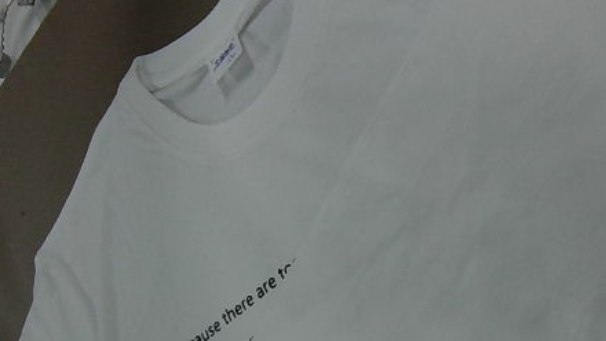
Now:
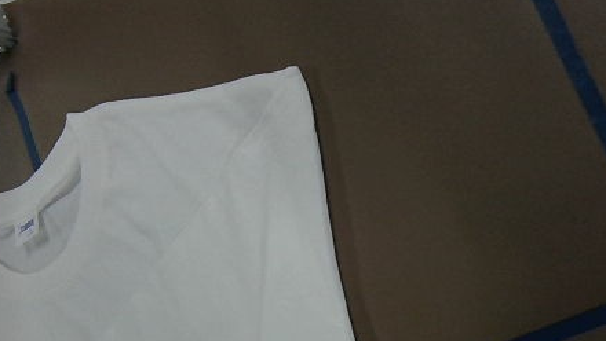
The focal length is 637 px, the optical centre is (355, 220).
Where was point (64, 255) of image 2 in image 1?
[277, 75]
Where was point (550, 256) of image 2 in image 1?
out of view
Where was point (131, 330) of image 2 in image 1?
[394, 134]
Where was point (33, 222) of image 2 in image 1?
[233, 46]
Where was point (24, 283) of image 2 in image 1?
[225, 135]
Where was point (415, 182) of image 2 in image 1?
out of view
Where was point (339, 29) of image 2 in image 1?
out of view
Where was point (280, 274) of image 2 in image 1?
out of view
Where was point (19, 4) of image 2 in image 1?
out of view
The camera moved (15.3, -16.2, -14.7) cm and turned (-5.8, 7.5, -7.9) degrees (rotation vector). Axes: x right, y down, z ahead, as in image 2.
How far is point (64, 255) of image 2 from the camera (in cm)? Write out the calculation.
In image 1: (277, 75)
Lens distortion: small
With the camera's turn undone = (277, 75) rotated by (5.8, -7.5, 7.9) degrees = (214, -15)
Disparity in y = -15 - 255 = -270 px
Pixels from centre = -15 - 220 = -235 px
Depth = (focal length · move down - pixels from centre · move ahead) / disparity = (637 · (-16.2) - (-235) · (-14.7)) / (-270) = (-10319.4 - 3454.5) / (-270) = -13773.9 / (-270) = 51.0 cm
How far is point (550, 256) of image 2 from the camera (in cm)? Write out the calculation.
In image 1: out of view, so can't triangulate
Depth ≈ 34.5 cm
